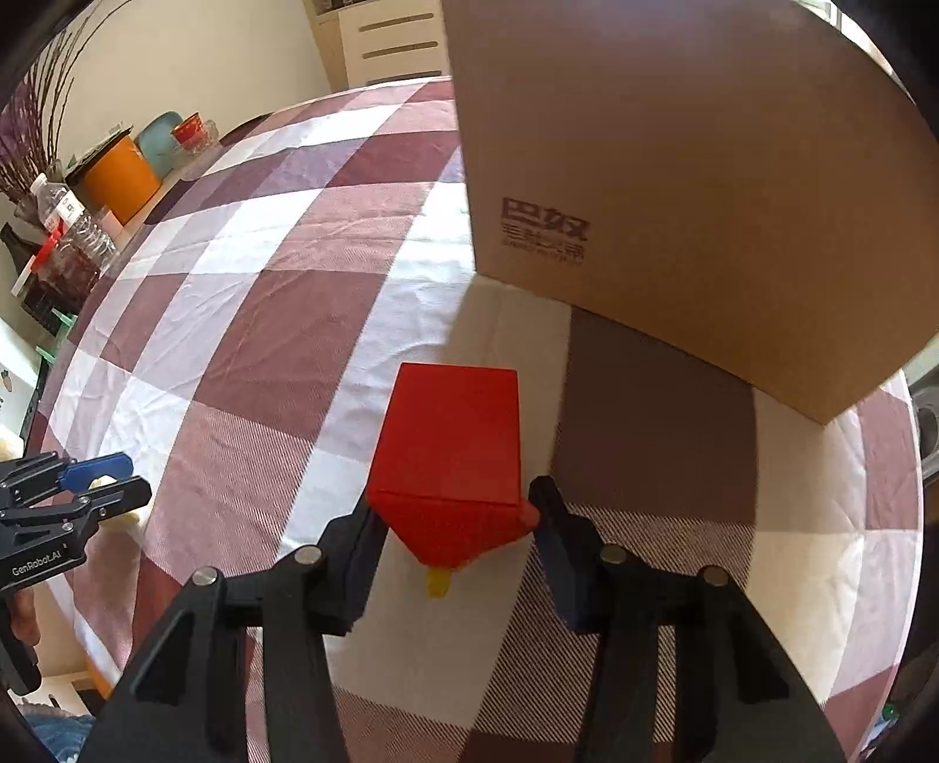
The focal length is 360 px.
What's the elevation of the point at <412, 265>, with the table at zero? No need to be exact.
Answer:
Approximately 0 cm
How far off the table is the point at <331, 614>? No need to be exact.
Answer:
Approximately 7 cm
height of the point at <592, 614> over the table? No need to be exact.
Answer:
Approximately 6 cm
